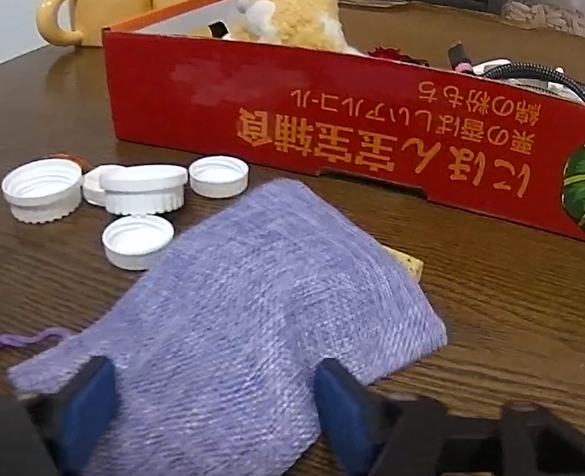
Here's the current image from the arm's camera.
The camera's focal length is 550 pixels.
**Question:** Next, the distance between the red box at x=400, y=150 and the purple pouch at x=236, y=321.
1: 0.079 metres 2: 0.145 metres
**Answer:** 2

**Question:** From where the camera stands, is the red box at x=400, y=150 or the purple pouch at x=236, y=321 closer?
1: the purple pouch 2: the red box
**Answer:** 1

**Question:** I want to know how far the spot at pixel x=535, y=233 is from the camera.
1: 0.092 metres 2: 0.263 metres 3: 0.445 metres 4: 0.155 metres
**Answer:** 2

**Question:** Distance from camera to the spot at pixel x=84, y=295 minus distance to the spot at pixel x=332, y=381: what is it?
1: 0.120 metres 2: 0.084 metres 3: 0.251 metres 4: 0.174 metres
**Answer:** 2

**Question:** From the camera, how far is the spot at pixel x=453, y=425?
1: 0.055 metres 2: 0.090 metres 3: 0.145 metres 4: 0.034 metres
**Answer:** 2

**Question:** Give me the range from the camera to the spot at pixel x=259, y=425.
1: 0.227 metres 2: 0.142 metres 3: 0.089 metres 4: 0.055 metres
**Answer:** 2

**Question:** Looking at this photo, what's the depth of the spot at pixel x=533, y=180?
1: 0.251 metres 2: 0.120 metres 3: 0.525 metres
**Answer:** 1

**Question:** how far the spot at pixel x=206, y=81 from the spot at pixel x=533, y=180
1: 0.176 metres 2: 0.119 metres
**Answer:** 1

